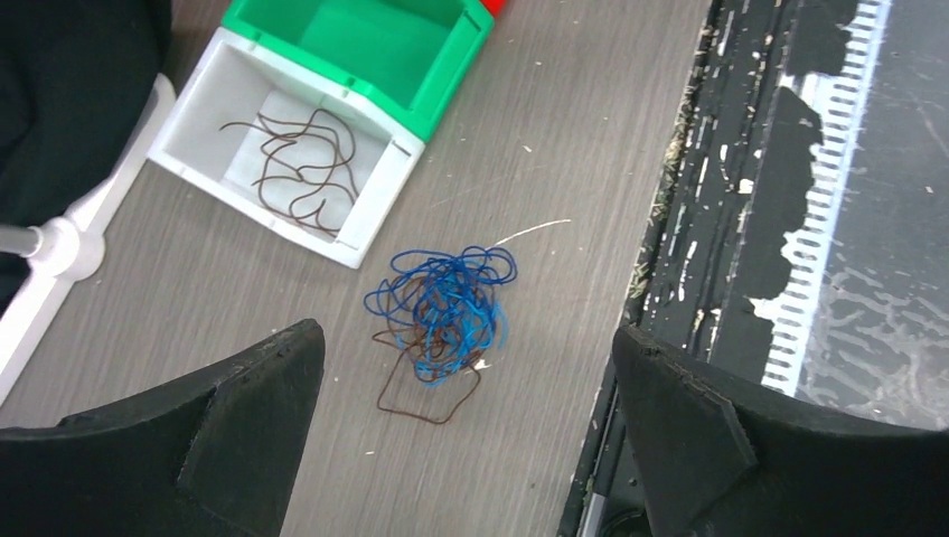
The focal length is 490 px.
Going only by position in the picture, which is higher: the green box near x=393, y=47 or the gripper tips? The green box near x=393, y=47 is higher in the picture.
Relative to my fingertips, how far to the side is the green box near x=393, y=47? From here, 72 millimeters to the left.
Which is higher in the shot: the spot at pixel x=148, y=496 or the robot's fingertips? The robot's fingertips are higher in the shot.
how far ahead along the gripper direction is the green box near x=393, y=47 About 360 millimeters along the axis.
